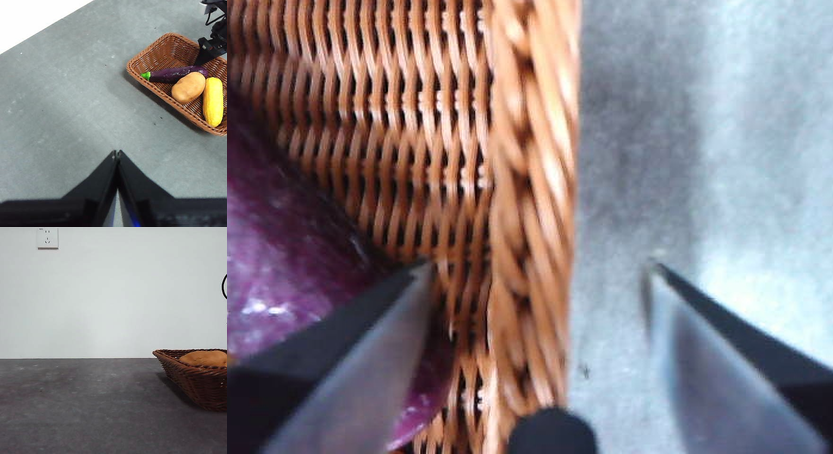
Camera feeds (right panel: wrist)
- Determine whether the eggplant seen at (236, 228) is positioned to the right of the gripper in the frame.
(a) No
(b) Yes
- (a)
